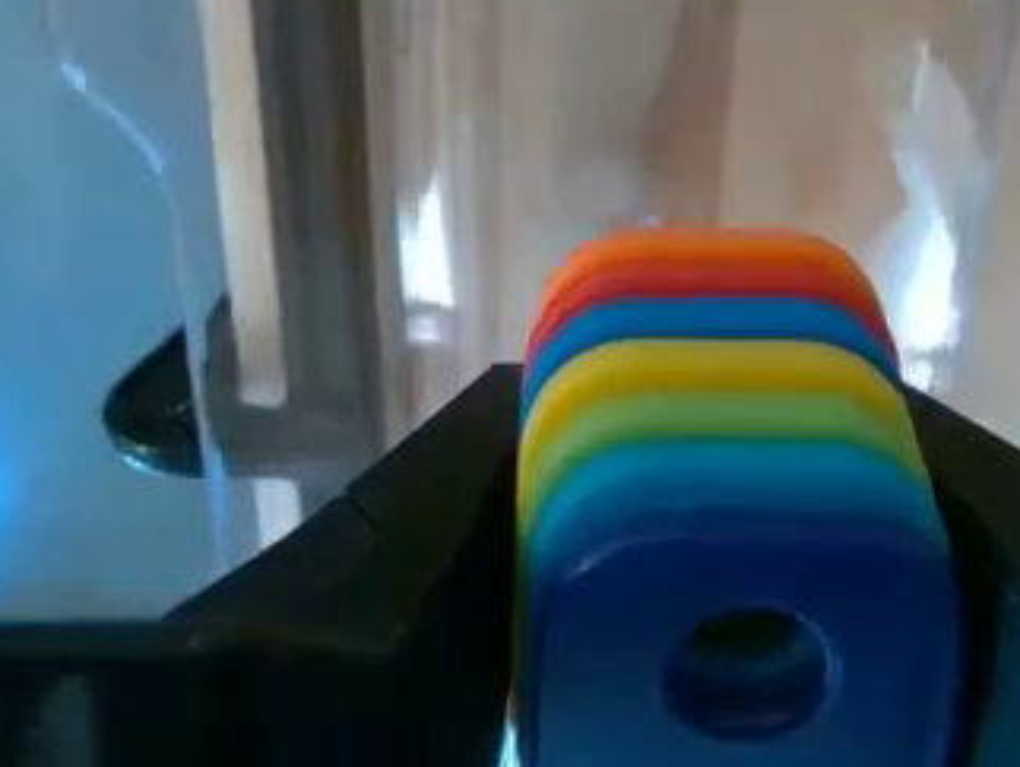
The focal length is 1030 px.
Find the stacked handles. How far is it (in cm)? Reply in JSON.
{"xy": [726, 448], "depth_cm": 7.6}
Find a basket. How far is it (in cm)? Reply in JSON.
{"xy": [657, 7], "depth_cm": 24.1}
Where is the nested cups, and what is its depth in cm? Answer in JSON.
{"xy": [736, 606], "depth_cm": 7.4}
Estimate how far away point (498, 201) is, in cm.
27.0
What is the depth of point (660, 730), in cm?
7.8
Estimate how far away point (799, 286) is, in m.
0.09
